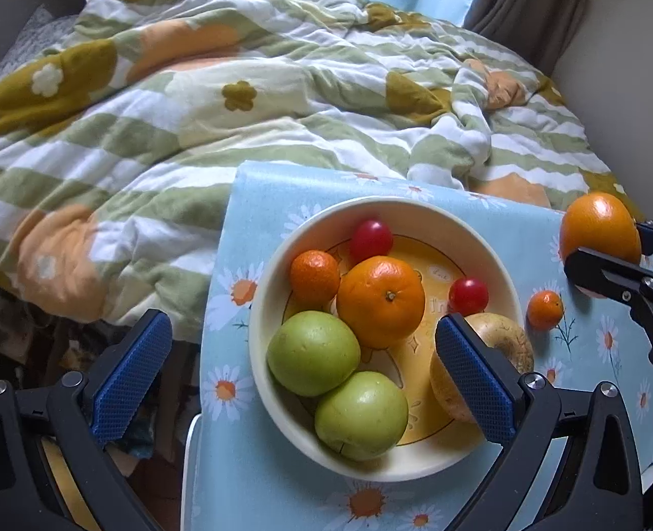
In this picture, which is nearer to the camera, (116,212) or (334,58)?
(116,212)

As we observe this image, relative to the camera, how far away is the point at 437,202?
0.929 feet

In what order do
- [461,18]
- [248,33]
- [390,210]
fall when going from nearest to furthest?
[390,210], [248,33], [461,18]

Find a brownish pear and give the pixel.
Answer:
(505,344)

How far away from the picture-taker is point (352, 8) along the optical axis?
71.5 cm

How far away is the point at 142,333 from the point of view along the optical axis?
8.8 centimetres

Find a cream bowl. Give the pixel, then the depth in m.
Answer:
[257, 314], 0.184 m

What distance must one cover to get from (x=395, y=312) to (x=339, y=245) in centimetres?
7.7

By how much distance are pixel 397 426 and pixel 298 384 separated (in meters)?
0.059

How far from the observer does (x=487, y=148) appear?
0.511m

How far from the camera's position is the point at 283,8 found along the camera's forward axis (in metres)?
0.573

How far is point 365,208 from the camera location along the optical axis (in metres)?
0.228

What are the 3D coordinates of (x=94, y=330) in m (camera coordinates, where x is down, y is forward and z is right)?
(0.173, 0.575, -0.534)

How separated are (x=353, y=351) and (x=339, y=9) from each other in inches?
38.00

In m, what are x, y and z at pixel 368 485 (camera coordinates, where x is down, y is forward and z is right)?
(0.160, 0.184, 0.032)

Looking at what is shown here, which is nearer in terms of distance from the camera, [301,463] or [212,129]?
[301,463]

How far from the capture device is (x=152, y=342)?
9.3 centimetres

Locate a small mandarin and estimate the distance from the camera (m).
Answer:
[314,279], 0.195 m

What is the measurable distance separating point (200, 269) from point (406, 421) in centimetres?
32.3

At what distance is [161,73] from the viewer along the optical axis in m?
0.472
